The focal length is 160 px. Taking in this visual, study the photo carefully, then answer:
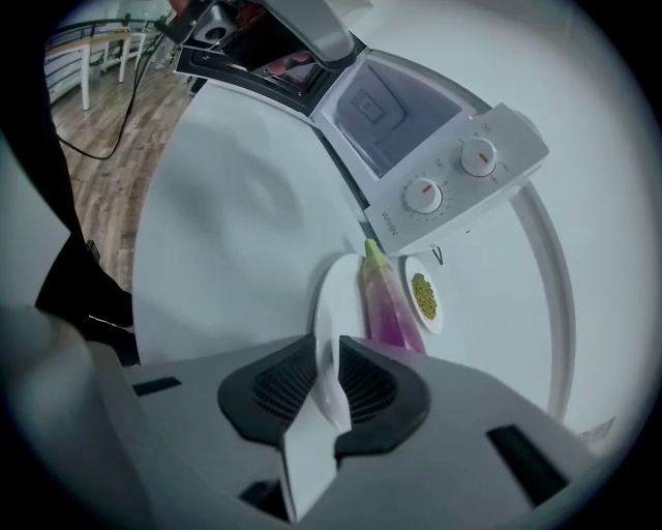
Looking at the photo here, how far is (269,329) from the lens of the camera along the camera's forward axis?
0.096 m

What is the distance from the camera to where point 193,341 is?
6.5cm

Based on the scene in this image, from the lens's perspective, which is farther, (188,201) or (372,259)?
(372,259)

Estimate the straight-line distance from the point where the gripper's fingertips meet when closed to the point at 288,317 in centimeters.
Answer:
2.6

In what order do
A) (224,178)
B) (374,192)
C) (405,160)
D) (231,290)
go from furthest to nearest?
1. (374,192)
2. (405,160)
3. (224,178)
4. (231,290)

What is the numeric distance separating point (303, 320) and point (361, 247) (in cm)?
13.4

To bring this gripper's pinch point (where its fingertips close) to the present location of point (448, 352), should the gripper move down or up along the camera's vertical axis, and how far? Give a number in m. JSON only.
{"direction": "down", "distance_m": 0.143}

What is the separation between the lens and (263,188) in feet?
0.491

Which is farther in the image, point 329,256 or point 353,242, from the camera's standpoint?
point 353,242

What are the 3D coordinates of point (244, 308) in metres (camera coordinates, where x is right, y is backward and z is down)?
(-0.055, -0.092, 0.031)

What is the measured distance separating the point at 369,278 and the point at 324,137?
412 mm

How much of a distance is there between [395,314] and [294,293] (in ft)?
0.295

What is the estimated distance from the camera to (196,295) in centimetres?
7.6

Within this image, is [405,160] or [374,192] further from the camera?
[374,192]

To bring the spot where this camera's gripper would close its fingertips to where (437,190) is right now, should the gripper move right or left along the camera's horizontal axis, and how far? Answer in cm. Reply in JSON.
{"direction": "right", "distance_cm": 12.5}

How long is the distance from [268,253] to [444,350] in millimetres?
363

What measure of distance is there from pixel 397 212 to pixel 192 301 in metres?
0.224

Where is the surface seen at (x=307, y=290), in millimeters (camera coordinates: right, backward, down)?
(-18, -130, 25)

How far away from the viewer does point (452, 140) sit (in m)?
0.126

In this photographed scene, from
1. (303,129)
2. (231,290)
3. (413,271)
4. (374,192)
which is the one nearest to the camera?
(231,290)

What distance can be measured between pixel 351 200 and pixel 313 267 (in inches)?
6.72

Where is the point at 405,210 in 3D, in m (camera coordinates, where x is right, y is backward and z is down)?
(0.098, -0.181, -0.064)

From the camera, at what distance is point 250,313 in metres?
0.094

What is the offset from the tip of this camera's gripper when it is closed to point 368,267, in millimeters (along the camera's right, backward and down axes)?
(48, -52, -46)

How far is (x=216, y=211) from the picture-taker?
107 mm

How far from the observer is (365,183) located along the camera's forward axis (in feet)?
0.837

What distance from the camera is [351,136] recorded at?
11.90 inches
